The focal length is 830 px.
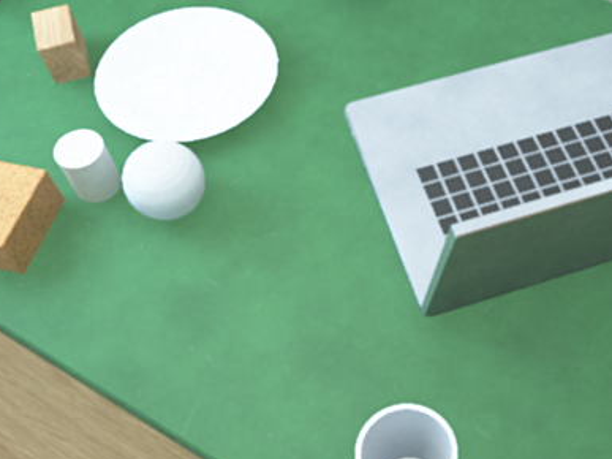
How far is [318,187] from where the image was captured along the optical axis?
2.455 feet

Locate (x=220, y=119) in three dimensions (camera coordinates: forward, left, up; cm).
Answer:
(79.0, 7.6, 10.0)

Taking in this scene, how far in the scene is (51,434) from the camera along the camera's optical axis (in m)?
1.40

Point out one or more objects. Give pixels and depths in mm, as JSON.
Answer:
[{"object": "block", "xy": [60, 45], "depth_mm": 819}, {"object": "laptop", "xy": [585, 138], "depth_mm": 727}, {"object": "cup", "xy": [407, 458], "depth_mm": 598}, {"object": "plate", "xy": [185, 75], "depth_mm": 838}]

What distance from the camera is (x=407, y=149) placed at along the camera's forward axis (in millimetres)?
744

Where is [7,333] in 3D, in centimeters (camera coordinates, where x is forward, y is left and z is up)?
(71.9, 24.2, -8.6)

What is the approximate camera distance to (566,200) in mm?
457

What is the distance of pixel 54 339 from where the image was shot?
0.70 meters

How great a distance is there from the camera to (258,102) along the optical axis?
31.04 inches

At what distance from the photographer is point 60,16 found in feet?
2.75

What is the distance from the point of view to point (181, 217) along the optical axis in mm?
749
